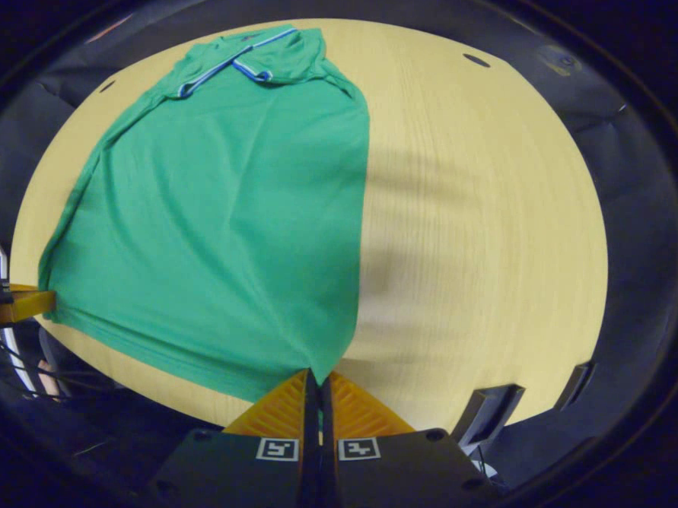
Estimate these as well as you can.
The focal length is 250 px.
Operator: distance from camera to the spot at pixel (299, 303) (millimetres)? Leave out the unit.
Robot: 153
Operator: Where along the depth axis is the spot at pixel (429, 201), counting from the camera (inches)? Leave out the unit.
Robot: 6.7
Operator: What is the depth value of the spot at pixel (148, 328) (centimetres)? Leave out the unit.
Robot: 14.5
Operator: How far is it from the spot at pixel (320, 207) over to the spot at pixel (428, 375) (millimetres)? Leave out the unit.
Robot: 157
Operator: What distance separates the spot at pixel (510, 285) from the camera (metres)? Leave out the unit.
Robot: 0.160
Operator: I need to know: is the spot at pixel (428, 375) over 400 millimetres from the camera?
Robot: No
